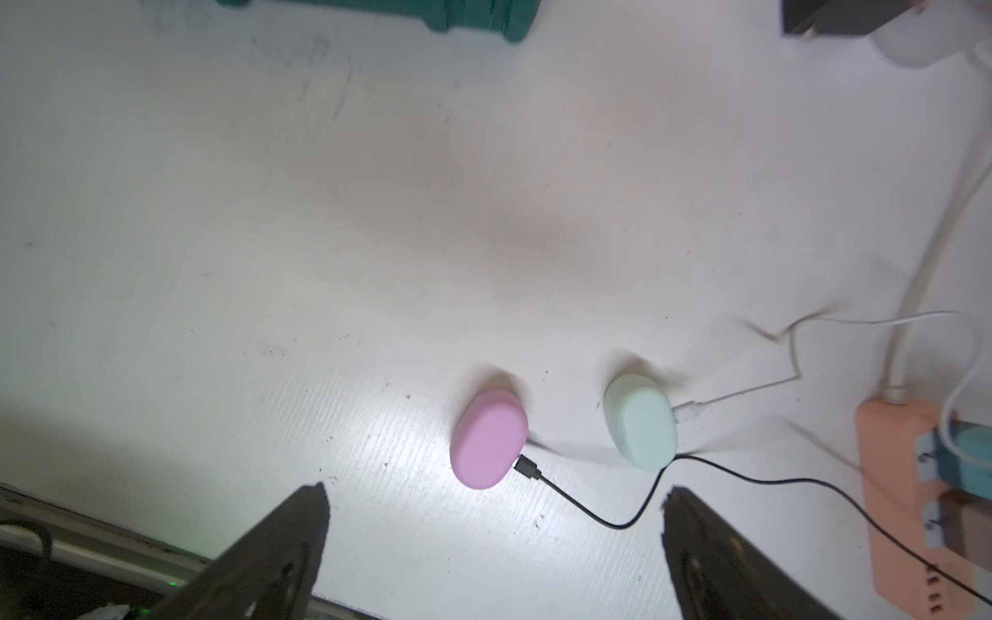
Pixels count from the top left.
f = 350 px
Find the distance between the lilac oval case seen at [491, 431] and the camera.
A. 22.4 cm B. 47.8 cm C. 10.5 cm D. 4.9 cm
A. 22.4 cm

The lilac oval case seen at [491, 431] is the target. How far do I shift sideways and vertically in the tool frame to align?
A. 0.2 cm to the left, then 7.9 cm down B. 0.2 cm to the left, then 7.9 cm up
A. 0.2 cm to the left, then 7.9 cm down

